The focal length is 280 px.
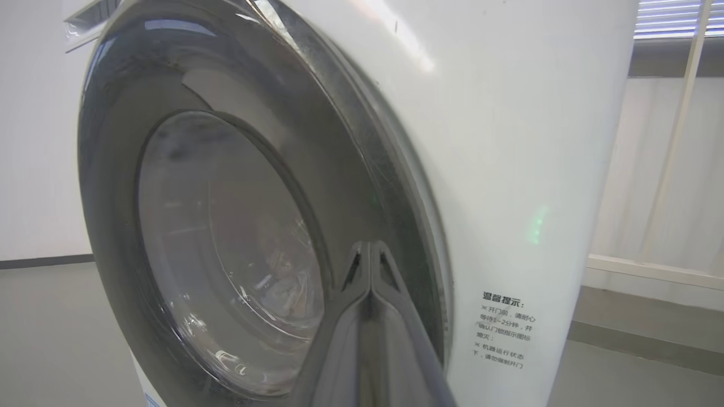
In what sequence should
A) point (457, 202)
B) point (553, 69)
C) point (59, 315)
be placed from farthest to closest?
point (59, 315)
point (457, 202)
point (553, 69)

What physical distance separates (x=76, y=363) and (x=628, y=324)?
4.766 feet

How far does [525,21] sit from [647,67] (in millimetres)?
870

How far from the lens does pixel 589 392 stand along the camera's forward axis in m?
0.606

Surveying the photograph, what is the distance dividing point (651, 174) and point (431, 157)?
88.9 centimetres

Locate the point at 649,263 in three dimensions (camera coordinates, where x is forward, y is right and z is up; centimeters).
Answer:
(70.3, 76.4, -16.5)

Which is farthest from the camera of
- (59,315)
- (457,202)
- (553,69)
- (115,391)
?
(59,315)

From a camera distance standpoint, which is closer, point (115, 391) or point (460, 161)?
point (460, 161)

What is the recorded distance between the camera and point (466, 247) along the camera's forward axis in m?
0.128

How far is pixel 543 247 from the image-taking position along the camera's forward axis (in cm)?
11.3

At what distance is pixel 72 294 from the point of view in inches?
35.77

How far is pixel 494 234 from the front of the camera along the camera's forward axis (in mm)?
121

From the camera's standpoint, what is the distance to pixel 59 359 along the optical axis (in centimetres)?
64.3

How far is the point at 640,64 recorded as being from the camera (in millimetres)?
644

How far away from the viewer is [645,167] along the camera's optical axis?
26.49 inches

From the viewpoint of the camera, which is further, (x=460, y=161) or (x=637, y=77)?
(x=637, y=77)

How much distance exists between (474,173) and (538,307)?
6.4 cm

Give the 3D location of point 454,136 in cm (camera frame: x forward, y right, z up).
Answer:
(12.2, 4.1, 2.9)

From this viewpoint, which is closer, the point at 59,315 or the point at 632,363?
the point at 632,363

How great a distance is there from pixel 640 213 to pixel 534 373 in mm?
866

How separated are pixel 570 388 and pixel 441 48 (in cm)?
84.0

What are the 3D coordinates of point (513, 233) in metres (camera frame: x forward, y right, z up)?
(0.117, 0.064, -0.014)

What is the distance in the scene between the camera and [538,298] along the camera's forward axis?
0.117 meters
